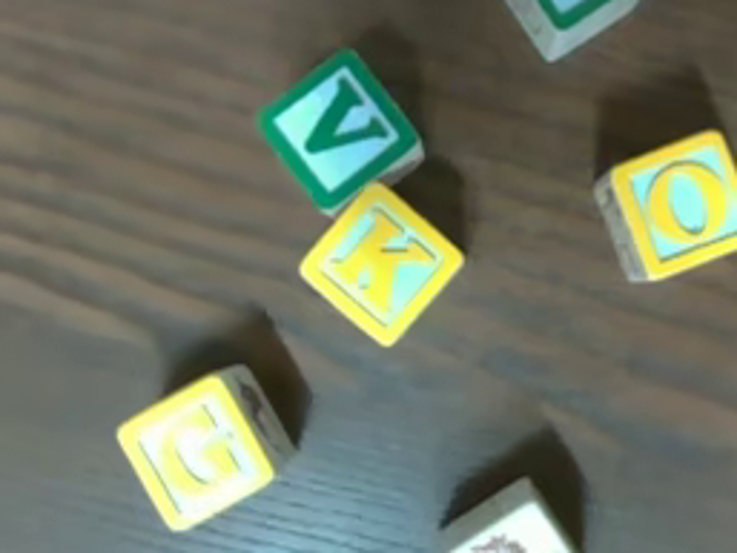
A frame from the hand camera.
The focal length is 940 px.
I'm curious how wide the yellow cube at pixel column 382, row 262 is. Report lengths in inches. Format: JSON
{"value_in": 1.2}
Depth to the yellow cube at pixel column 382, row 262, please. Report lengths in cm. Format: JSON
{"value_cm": 22.8}
